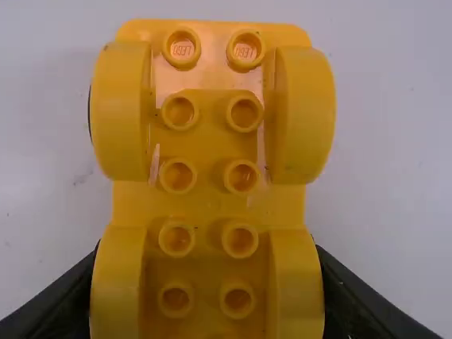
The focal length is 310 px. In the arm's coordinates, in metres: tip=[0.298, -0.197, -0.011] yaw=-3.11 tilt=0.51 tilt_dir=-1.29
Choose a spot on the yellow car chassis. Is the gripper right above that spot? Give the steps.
Yellow car chassis: at (210, 212)
Spot straight below the gripper: (206, 263)
Error right in the picture ~ 0.003 m
Error up in the picture ~ 0.018 m
Picture right, in the arm's axes = (cos(yaw), sin(yaw)) = (cos(-3.11), sin(-3.11)) = (-1.000, -0.032)
Picture up, in the arm's axes = (-sin(yaw), cos(yaw)) = (0.032, -1.000)
Move = error right * picture right + error up * picture up = 0.003 * (-1.000, -0.032) + 0.018 * (0.032, -1.000) = (-0.002, -0.018) m
Goal = tip + move = (0.298, -0.197) + (-0.002, -0.018) = (0.296, -0.215) m
Length of the move = sqrt((-0.002)**2 + (-0.018)**2) = 0.018 m
Lined up (within 0.02 m)? 0.018 < 0.02, so yes
